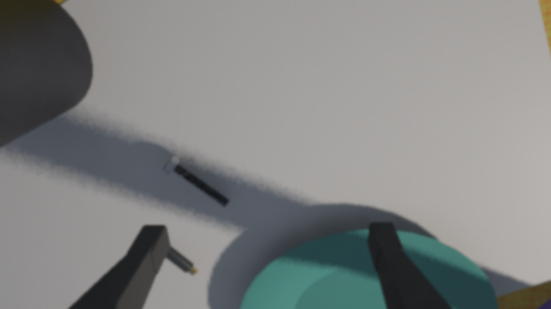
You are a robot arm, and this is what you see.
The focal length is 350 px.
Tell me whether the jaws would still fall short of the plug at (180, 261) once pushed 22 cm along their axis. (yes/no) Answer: No
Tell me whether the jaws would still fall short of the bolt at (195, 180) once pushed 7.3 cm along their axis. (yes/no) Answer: Yes
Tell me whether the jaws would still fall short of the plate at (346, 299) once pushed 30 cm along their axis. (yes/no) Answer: No
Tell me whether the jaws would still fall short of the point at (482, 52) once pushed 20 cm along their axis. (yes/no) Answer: No
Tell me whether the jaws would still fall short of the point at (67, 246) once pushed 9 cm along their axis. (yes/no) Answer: Yes
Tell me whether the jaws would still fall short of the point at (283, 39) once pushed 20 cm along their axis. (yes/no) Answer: No
